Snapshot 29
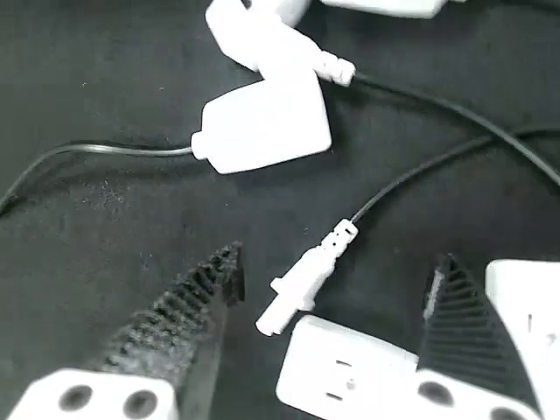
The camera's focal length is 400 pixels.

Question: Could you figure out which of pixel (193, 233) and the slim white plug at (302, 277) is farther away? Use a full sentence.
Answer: Ranking pixel (193, 233) and the slim white plug at (302, 277) by depth, the farther comes out as pixel (193, 233).

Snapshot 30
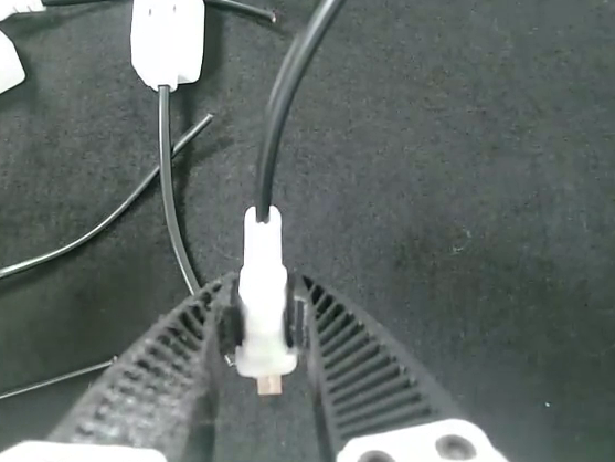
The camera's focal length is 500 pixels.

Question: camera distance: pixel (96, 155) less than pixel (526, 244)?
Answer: no

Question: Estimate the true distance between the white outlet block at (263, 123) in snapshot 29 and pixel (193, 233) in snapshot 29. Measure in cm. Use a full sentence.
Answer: The segment joining the white outlet block at (263, 123) in snapshot 29 and pixel (193, 233) in snapshot 29 has a length of 6.2 cm.

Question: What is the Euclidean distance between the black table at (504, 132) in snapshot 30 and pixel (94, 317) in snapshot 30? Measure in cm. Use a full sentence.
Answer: The estimated distance from pixel (94, 317) in snapshot 30 to the black table at (504, 132) in snapshot 30 is 18.6 cm.

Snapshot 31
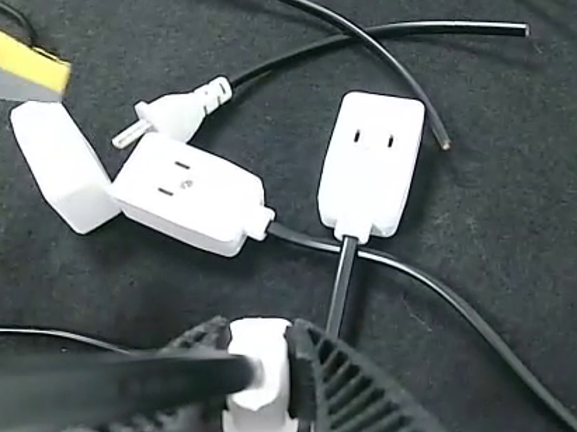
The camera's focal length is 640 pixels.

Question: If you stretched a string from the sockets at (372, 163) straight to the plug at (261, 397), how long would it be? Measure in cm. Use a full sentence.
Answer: As the crow flies, the sockets at (372, 163) to the plug at (261, 397) is 11.6 cm.

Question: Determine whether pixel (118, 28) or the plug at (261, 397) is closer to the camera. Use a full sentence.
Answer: In this photo, of pixel (118, 28) and the plug at (261, 397), the one closer to the camera is the plug at (261, 397).

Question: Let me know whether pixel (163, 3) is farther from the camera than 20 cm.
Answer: yes

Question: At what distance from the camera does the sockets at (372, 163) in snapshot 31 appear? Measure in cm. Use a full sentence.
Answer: The distance between the camera and the sockets at (372, 163) in snapshot 31 comes out to 21.8 cm.

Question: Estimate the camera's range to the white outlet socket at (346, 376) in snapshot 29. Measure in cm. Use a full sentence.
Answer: As far as I can tell, the white outlet socket at (346, 376) in snapshot 29 is 14.0 cm from the camera.

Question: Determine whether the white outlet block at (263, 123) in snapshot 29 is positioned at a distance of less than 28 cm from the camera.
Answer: yes

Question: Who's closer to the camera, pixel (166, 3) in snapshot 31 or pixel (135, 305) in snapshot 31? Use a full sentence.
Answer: From the camera's viewpoint, the closer of pixel (166, 3) in snapshot 31 and pixel (135, 305) in snapshot 31 is pixel (135, 305) in snapshot 31.

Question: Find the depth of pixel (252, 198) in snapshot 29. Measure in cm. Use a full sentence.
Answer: Pixel (252, 198) in snapshot 29 appears at a camera distance of 17.5 cm.

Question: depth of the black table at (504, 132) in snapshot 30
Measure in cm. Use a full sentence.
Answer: The depth of the black table at (504, 132) in snapshot 30 is 20.7 cm.

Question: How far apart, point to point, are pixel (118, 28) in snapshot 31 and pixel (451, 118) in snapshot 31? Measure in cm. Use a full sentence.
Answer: The direct distance between pixel (118, 28) in snapshot 31 and pixel (451, 118) in snapshot 31 works out to 15.1 cm.

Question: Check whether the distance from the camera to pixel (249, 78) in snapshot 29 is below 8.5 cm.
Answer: no

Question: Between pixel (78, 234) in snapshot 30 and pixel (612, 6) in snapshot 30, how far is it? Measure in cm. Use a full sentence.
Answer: Going straight from pixel (612, 6) in snapshot 30 to pixel (78, 234) in snapshot 30 covers 25.1 cm.

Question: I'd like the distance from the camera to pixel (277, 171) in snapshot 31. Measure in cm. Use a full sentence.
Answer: Pixel (277, 171) in snapshot 31 appears at a camera distance of 24.3 cm.

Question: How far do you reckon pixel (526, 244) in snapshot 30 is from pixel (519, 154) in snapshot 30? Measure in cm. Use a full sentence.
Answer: The 3D distance between pixel (526, 244) in snapshot 30 and pixel (519, 154) in snapshot 30 comes to 3.8 cm.

